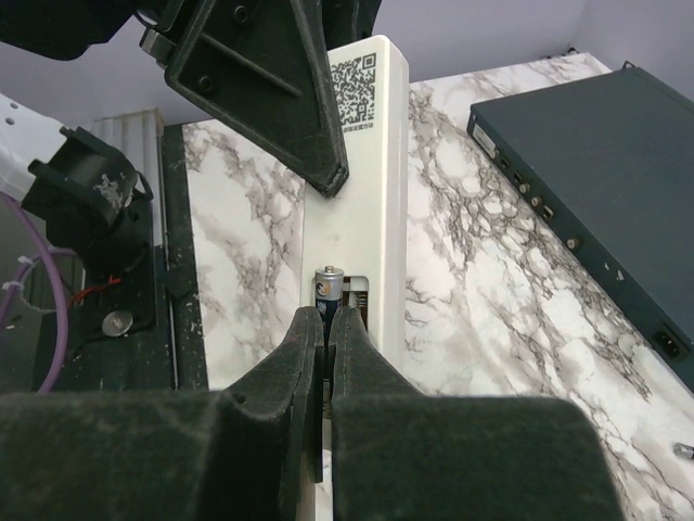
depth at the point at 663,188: 0.47 meters
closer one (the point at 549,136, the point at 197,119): the point at 549,136
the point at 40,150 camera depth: 0.35 meters
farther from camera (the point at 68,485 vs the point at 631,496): the point at 631,496
